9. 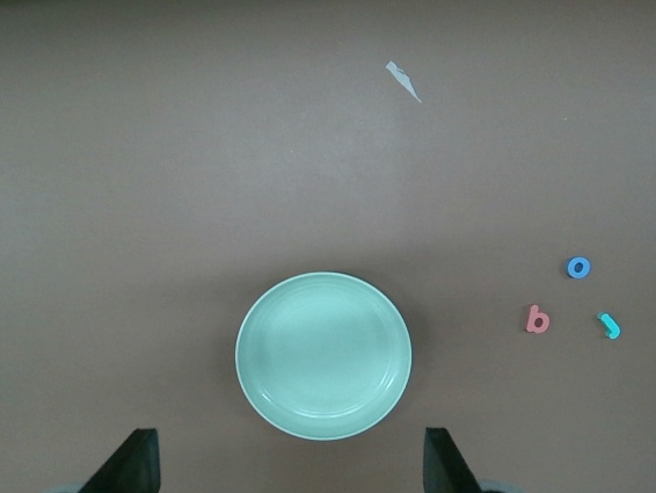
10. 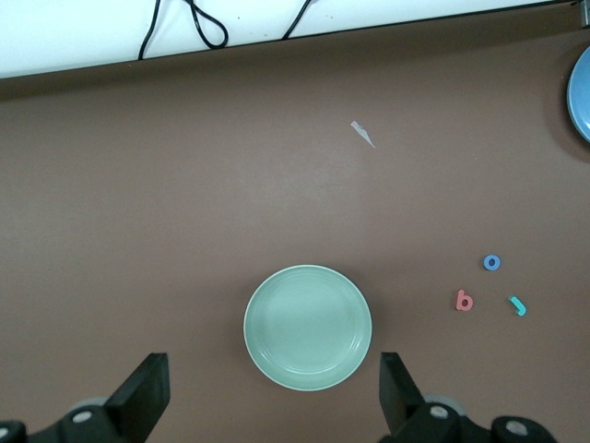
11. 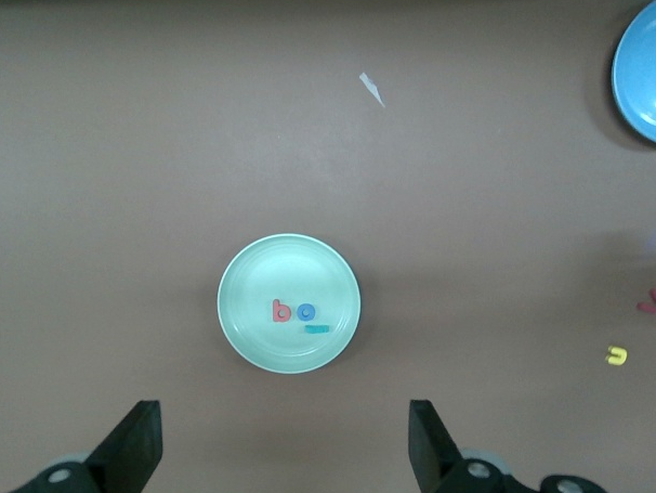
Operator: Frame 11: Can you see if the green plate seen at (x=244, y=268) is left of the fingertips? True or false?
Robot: True
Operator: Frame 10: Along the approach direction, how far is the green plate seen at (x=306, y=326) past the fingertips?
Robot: 0.396 meters
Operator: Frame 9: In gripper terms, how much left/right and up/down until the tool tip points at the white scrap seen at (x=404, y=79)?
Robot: Right 0.099 meters, up 0.238 meters
